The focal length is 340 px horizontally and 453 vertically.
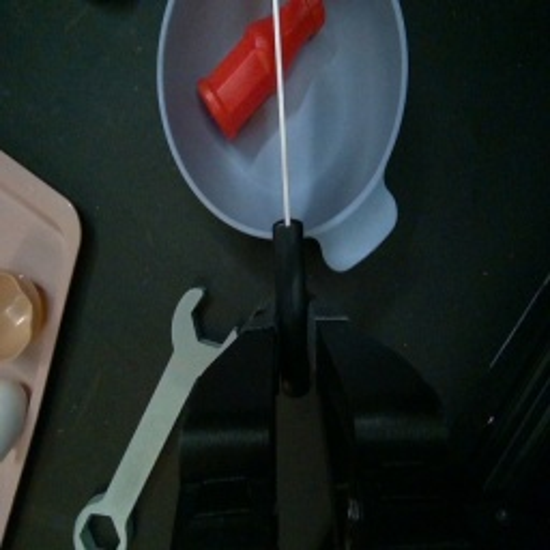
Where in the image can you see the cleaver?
[284,164]

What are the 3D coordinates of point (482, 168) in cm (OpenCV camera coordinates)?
(11.1, -4.2, 18.1)

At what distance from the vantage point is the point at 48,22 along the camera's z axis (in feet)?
0.625

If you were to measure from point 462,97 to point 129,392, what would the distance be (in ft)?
0.742

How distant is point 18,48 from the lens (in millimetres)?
192

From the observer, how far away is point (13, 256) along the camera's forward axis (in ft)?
0.642

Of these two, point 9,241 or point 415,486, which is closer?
point 415,486

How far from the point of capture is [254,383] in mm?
84

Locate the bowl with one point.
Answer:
[344, 129]

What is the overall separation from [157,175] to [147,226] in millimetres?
23

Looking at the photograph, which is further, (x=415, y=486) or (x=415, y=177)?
(x=415, y=177)

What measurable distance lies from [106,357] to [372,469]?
0.178 m

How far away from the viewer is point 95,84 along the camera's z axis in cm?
19.1

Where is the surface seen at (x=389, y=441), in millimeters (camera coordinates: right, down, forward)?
(24, 27, 71)

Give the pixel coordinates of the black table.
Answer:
(473, 129)

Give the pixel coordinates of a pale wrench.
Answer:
(151,422)

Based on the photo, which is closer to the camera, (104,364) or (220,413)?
(220,413)

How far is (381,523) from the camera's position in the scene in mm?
66

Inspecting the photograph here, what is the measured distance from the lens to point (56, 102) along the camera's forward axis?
7.56 inches

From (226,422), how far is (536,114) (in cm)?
20.0

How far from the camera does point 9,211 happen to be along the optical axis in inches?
7.65
